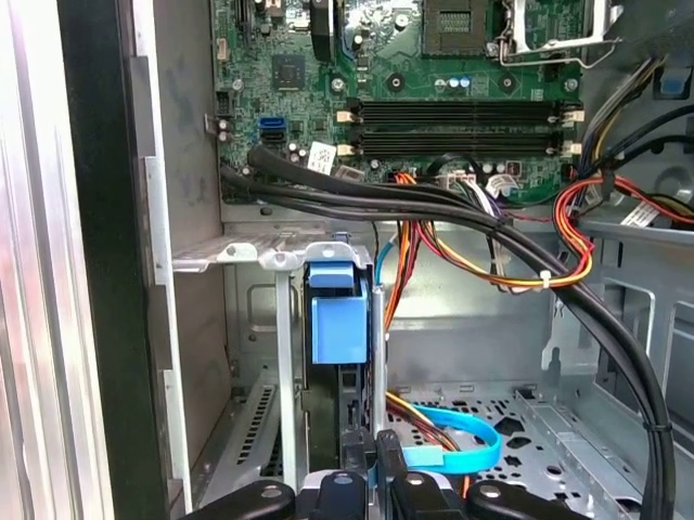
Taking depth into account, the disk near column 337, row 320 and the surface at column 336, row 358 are 15 millimeters apart.
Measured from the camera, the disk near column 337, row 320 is 165 millimeters away.
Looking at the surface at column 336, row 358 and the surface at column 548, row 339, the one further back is the surface at column 548, row 339.
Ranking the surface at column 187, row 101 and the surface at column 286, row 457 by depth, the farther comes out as the surface at column 187, row 101.
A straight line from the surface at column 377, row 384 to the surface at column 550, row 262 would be 120 millimeters long.
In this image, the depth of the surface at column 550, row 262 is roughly 230 millimeters.
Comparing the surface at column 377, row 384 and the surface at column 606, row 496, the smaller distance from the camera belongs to the surface at column 377, row 384.
